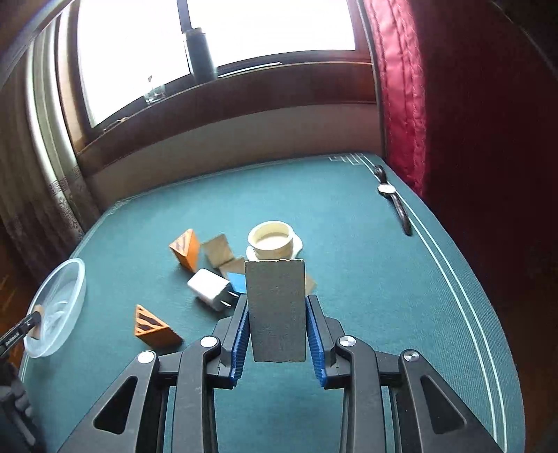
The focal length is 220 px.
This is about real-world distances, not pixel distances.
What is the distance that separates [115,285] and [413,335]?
0.38m

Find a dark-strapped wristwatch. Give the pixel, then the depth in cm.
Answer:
(387,189), 30.5 cm

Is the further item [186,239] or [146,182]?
[146,182]

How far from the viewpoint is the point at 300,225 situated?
28.3 cm

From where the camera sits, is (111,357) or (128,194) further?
(128,194)

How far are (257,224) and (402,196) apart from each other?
0.758ft

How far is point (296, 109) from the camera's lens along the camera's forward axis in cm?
45.3

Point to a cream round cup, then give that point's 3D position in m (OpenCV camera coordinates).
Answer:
(274, 240), at (-0.007, -0.005, 0.252)

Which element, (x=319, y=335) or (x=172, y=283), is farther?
(x=172, y=283)

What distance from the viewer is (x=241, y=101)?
0.44 meters

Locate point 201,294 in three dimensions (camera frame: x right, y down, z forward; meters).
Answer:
(-0.078, 0.049, 0.200)

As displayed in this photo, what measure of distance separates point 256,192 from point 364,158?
0.26 metres

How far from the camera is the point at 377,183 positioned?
339mm

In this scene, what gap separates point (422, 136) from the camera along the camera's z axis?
0.801 feet

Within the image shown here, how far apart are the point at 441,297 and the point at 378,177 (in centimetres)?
25.6

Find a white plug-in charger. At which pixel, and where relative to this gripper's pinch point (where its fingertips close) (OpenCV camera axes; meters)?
(209,289), offset (-0.070, 0.007, 0.072)

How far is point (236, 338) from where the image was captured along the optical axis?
0.270 feet

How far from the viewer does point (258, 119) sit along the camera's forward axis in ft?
1.54

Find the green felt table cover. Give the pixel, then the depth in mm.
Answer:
(366, 265), 216 mm

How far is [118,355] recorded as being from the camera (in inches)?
6.68

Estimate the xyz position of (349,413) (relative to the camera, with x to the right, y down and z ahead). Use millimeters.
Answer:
(20, 49, 46)
